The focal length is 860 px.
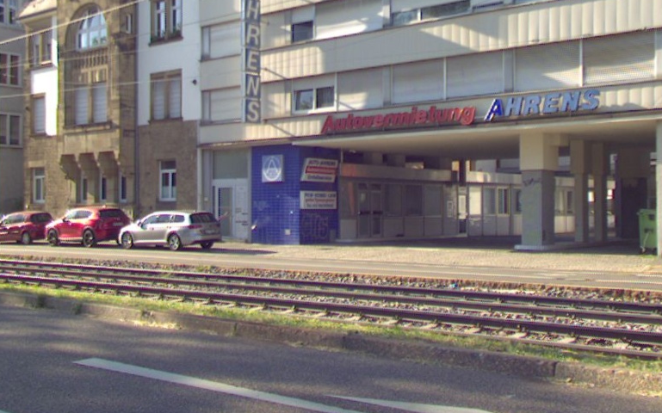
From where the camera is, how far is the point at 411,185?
4020 centimetres

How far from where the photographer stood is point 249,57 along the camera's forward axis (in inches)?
1339

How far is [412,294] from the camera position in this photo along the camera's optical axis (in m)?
15.8

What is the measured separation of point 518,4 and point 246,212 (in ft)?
45.8

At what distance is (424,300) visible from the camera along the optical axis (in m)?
13.9

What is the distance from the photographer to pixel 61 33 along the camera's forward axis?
138 ft

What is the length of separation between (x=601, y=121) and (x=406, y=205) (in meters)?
15.0

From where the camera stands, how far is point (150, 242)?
32551 millimetres

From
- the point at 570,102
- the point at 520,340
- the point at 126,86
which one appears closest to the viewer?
the point at 520,340

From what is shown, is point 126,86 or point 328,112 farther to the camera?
point 126,86

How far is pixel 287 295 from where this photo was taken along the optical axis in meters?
15.7

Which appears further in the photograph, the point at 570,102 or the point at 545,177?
the point at 545,177

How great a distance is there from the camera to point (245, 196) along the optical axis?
35.9m

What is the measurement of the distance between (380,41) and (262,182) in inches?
305

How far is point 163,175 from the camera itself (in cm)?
3937

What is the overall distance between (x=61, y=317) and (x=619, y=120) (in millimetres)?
19760

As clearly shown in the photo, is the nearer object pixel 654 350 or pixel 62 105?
pixel 654 350

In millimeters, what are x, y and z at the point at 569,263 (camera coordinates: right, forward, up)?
(6676, 24781, -1569)

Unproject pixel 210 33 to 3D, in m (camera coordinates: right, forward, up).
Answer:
(-5.32, 37.14, 7.33)

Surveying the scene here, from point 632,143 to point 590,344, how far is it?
2492 centimetres

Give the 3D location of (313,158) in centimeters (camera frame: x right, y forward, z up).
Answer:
(-74, 3481, 189)

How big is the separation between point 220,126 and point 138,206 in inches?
256

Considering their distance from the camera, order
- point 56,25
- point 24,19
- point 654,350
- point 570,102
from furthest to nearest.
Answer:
point 24,19
point 56,25
point 570,102
point 654,350
